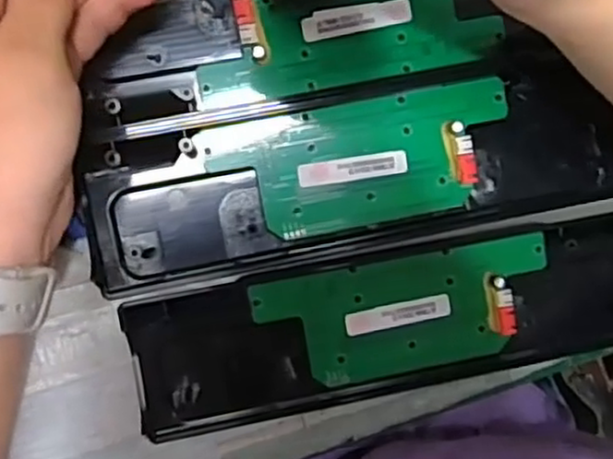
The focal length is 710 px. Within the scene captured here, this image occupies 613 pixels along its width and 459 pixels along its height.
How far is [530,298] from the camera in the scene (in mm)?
339

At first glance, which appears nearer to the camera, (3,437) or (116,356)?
(3,437)

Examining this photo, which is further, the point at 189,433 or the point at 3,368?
the point at 189,433

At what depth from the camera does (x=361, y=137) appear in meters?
0.320

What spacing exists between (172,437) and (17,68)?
0.573 feet

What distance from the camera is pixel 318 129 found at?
31.7cm

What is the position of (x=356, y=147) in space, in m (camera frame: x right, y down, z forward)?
(0.022, -0.037, 0.319)

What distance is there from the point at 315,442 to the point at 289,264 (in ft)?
0.287

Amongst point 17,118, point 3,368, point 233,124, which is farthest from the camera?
point 233,124

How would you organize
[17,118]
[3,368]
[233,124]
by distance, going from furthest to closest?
[233,124]
[3,368]
[17,118]

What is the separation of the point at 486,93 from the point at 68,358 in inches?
8.71

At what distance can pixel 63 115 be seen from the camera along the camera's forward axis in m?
0.233

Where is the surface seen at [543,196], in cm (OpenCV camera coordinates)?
(11.4, -1.6, 34.1)

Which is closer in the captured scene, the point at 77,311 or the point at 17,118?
the point at 17,118

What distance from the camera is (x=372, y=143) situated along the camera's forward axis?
32.0 centimetres

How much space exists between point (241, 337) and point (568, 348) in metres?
0.159

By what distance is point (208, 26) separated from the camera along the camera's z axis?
12.50 inches

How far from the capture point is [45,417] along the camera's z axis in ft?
1.040

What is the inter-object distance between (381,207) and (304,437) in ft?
0.379

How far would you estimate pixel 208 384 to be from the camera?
324 millimetres

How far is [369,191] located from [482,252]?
2.36 inches

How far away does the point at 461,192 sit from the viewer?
0.324m

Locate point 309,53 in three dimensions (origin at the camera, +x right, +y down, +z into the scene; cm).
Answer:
(0.2, -7.7, 31.4)
